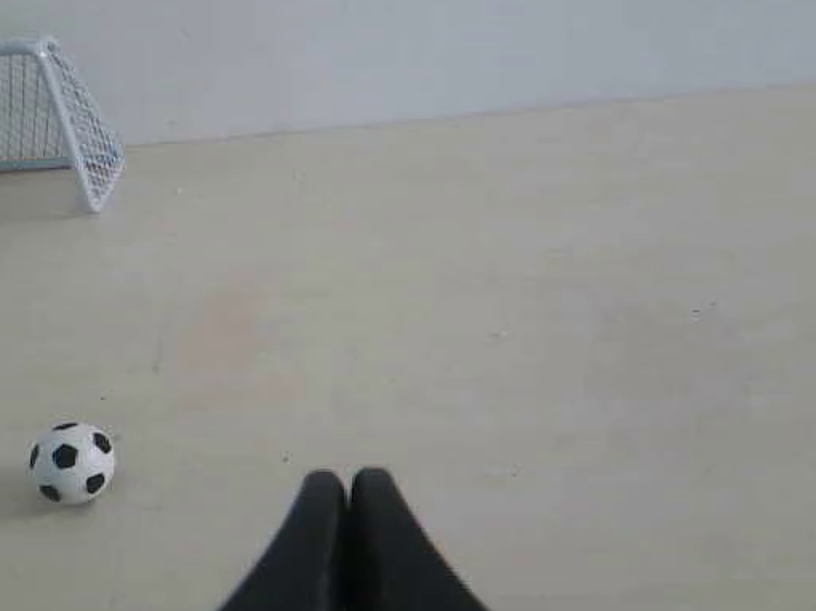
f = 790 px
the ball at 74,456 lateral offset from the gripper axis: Left: 117 millimetres
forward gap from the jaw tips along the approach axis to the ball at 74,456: 198 millimetres
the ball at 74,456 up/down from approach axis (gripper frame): Down: 103 millimetres
